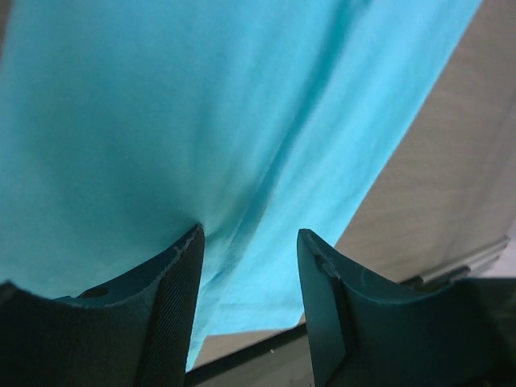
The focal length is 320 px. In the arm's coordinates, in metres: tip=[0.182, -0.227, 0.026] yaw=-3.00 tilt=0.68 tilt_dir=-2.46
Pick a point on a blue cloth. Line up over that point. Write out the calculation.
Blue cloth: pixel (250, 120)
Spot straight below the gripper: (235, 219)
Gap right in the image ≈ 0.008 m
Gap up in the image ≈ 0.050 m
Image right, in the arm's axes = (cos(yaw), sin(yaw)) = (cos(-3.00), sin(-3.00)) = (-0.990, -0.141)
Image up, in the arm's axes = (-sin(yaw), cos(yaw)) = (0.141, -0.990)
Move = gap right × image right + gap up × image up = 0.008 × (-0.990, -0.141) + 0.050 × (0.141, -0.990) = (-0.001, -0.051) m
New position = tip + move = (0.182, -0.227) + (-0.001, -0.051) = (0.181, -0.278) m
Length of the move = √((-0.001)² + (-0.051)²) = 0.051 m
Lined up already (within 0.02 m)? 0.051 ≥ 0.02, so no
